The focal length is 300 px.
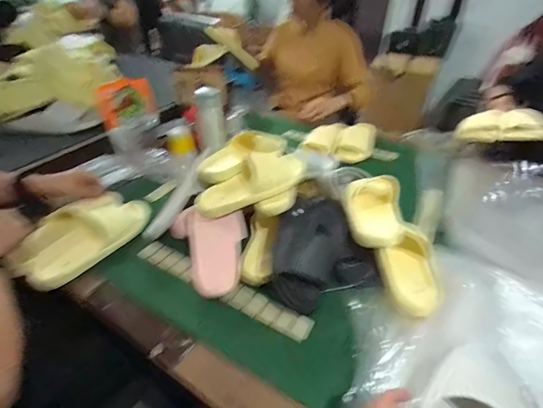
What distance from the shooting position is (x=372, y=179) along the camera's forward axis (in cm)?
63.7

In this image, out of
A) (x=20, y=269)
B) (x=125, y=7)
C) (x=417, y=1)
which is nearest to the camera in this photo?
(x=20, y=269)

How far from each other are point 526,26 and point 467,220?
5.301 ft

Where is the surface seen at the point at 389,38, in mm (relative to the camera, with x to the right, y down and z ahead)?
(794, -1119, 2014)

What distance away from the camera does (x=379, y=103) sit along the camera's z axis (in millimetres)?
1997

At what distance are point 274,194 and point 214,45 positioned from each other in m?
0.838

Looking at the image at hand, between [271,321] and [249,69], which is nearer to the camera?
[271,321]

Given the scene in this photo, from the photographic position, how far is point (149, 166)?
85.5 centimetres

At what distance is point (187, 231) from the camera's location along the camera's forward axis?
2.149 ft

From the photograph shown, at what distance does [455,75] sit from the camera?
76.19 inches

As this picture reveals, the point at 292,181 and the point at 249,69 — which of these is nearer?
the point at 292,181

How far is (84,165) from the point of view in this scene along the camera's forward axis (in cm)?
85.4

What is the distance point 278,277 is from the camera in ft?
1.781

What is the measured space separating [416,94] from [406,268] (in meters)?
1.847

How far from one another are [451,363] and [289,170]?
43.5 cm

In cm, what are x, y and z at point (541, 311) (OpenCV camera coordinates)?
(44.2, 17.5, 48.8)

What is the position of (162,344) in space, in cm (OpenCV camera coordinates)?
(-17.9, 23.0, 49.1)

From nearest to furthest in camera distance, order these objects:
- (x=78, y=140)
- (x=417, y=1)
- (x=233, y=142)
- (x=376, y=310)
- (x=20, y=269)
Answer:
1. (x=376, y=310)
2. (x=20, y=269)
3. (x=233, y=142)
4. (x=78, y=140)
5. (x=417, y=1)

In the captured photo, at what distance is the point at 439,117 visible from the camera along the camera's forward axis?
205.3cm

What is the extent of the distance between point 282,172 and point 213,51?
807mm

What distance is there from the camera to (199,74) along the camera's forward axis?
0.938m

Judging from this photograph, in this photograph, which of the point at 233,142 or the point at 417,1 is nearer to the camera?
the point at 233,142

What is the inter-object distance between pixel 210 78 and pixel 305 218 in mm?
596
